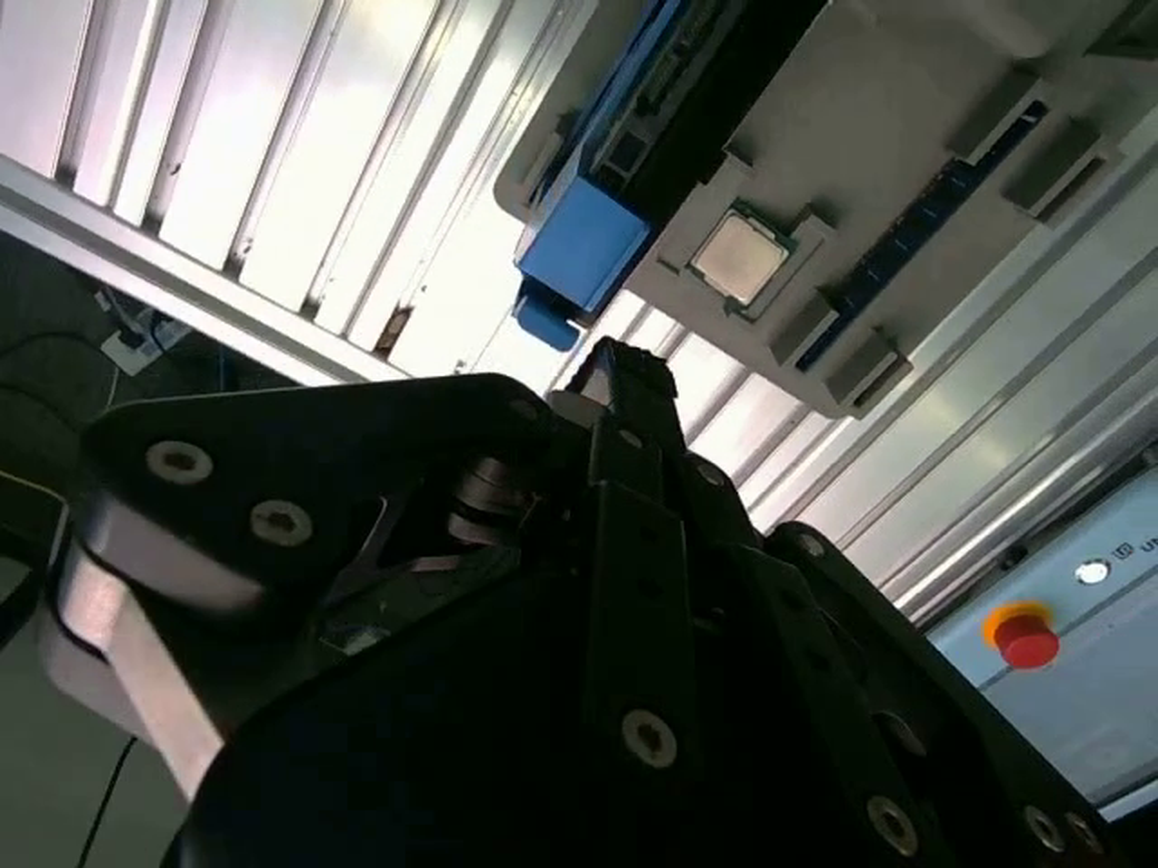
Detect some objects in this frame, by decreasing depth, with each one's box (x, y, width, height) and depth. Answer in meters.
1. light blue control panel: [930, 468, 228, 351]; 0.443 m
2. red emergency stop button: [993, 613, 67, 56]; 0.383 m

